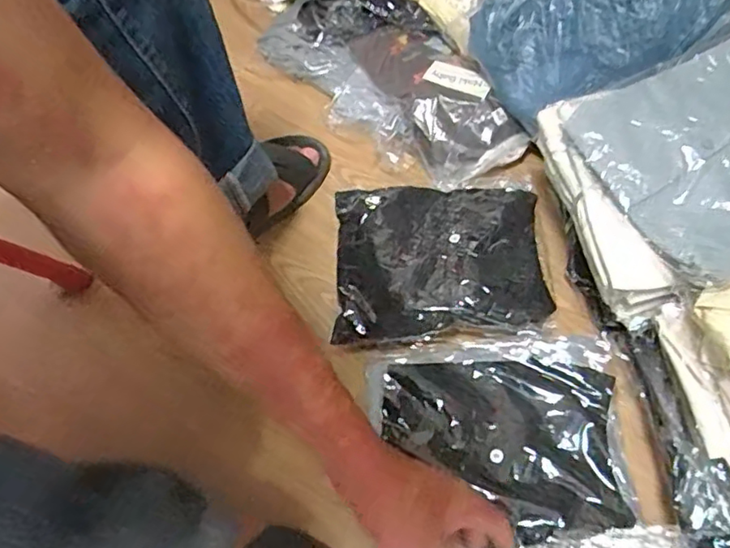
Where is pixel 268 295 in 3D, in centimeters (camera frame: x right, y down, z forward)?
(-5.9, 1.3, 38.4)

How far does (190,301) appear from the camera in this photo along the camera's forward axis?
1.169ft

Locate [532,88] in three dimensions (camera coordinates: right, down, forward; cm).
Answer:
(20.5, -22.8, 68.6)

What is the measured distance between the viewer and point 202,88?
0.526 meters

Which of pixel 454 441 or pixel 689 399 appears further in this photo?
pixel 454 441

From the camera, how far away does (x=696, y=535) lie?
49.9 centimetres

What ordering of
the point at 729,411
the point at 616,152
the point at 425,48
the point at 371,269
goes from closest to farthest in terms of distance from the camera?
1. the point at 729,411
2. the point at 616,152
3. the point at 371,269
4. the point at 425,48

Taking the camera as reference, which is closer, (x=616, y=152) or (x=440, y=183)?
(x=616, y=152)

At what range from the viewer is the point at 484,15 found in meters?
0.696

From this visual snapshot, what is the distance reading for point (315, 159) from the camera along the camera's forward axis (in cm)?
77.4

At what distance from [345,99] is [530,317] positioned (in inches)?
17.01

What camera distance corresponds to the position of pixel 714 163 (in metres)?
0.503

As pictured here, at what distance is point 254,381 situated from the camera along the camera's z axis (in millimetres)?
382

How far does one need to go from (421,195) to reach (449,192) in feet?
0.119

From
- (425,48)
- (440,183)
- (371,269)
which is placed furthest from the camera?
(425,48)

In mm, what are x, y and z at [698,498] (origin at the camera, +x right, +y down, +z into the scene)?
(286, 192, 480)

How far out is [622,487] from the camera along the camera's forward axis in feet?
1.773

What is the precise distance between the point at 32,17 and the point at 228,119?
0.289 m

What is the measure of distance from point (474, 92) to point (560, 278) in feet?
0.858

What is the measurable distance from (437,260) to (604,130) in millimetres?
219

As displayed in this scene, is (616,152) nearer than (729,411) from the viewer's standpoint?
No

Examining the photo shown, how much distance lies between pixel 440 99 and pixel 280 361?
0.473 m

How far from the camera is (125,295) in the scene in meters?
0.363
